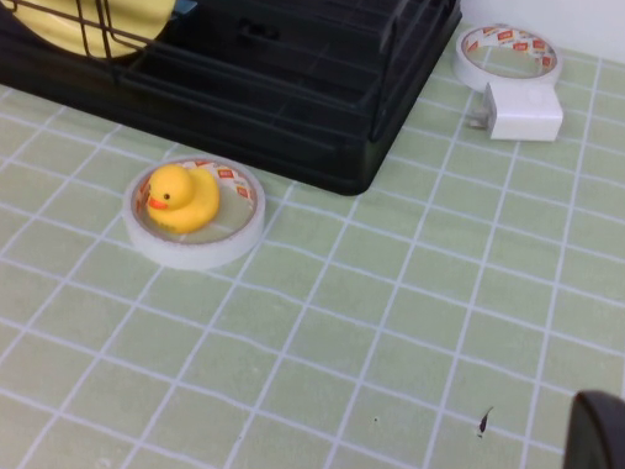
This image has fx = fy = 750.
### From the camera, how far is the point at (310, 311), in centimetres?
47.3 cm.

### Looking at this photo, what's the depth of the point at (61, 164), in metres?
0.551 m.

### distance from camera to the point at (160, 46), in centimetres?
58.8 cm.

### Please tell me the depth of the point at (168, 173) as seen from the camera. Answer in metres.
0.495 m.

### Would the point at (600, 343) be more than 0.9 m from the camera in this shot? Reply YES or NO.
NO.

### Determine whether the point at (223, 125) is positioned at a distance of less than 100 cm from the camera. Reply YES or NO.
YES.

